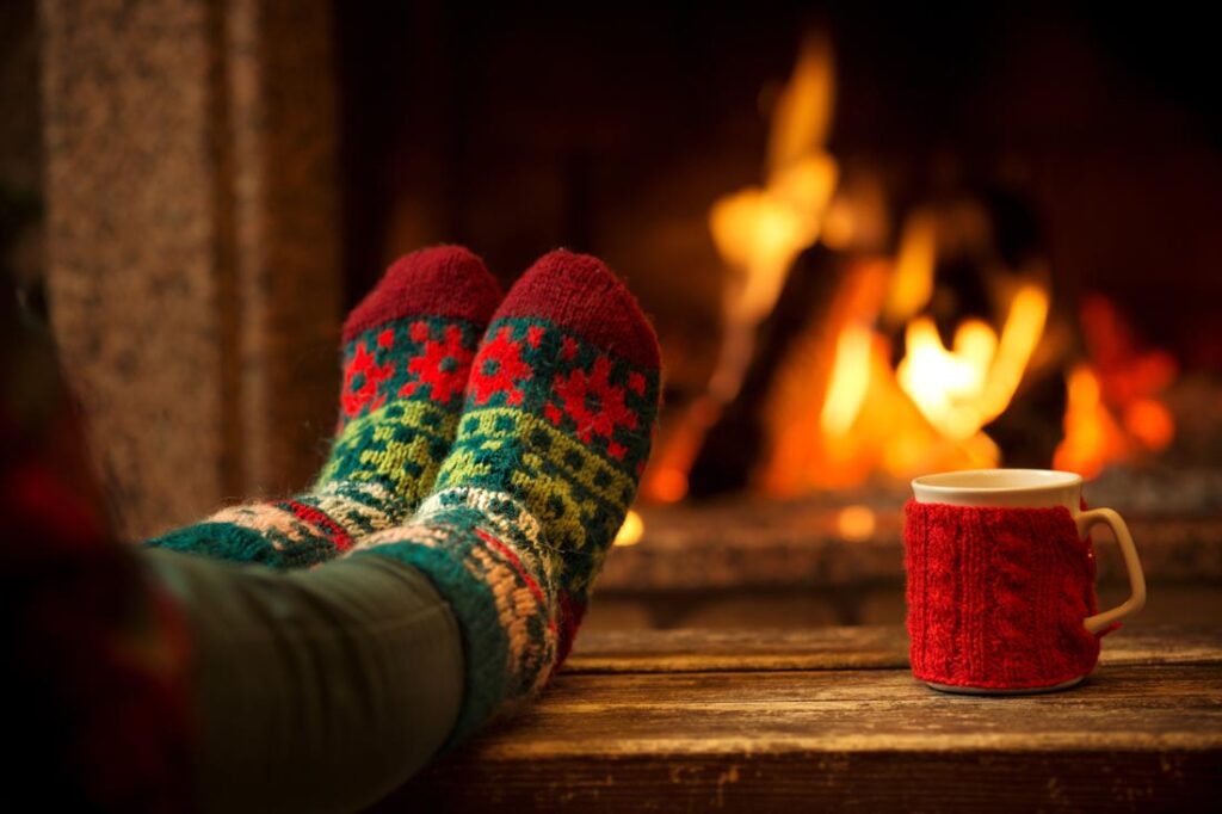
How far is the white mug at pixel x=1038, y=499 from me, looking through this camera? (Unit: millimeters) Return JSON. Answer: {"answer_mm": 860}
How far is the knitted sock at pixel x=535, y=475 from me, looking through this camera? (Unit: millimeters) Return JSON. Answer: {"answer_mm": 958}
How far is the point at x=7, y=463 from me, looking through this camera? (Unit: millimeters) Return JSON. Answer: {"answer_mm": 600}
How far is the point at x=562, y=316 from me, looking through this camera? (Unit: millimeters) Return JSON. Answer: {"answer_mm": 1045}
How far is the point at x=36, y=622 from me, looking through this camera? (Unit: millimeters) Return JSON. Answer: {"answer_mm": 597}
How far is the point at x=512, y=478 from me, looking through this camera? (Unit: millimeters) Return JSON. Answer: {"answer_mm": 945}
